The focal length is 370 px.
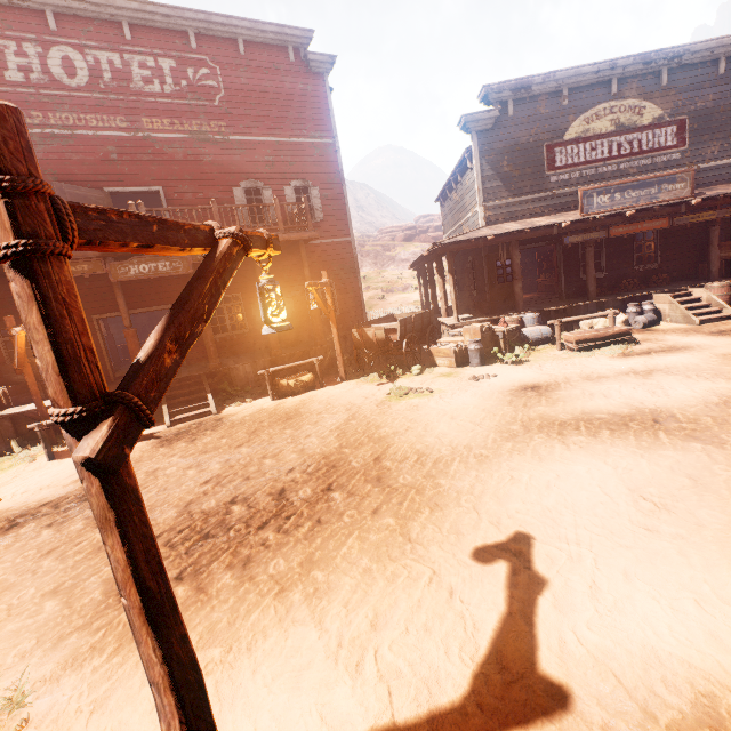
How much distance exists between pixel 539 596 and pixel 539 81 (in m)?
16.0

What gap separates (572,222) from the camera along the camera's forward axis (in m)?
12.8

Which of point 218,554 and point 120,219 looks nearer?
point 120,219

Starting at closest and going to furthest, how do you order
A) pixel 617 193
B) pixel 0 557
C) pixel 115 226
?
1. pixel 115 226
2. pixel 0 557
3. pixel 617 193

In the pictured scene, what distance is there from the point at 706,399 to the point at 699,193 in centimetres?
1063

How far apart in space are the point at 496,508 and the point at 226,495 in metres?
3.75

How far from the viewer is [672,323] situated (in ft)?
38.5

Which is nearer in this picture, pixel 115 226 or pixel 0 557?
pixel 115 226

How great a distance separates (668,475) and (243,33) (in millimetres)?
18137

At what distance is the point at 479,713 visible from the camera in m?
2.17

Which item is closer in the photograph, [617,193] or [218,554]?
[218,554]

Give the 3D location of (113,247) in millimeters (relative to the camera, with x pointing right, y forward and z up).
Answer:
(-1143, 1659, 537)

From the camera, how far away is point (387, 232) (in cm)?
6281

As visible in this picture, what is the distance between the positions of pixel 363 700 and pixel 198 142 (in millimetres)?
16151

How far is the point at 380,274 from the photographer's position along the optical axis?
50.1 m

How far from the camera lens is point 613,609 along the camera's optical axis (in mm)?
2658

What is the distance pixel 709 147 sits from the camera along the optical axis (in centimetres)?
1321

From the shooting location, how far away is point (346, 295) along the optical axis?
16.5 meters

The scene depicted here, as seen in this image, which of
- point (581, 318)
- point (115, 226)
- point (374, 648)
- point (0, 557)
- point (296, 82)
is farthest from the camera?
point (296, 82)

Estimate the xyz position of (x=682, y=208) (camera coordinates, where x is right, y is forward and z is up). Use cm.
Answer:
(1017, 1173, 504)

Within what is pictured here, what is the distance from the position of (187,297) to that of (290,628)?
8.91 feet

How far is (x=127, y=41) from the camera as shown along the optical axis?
474 inches

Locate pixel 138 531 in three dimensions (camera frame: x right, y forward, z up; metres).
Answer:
(-1.01, 1.63, -0.74)
